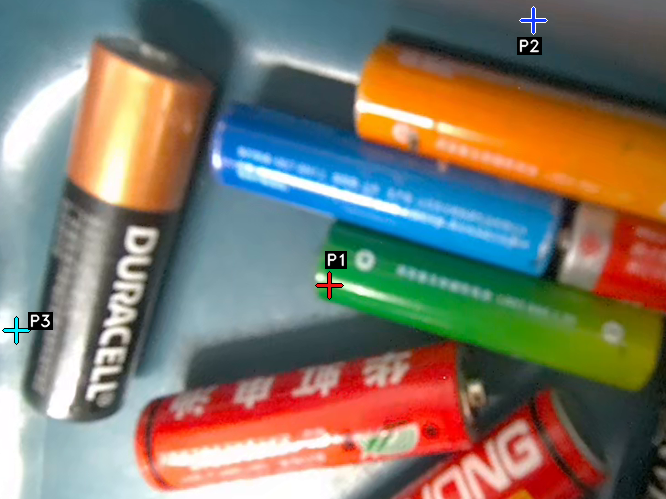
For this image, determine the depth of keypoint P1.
0.077 m
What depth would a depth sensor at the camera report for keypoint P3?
0.102 m
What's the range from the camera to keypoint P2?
0.072 m
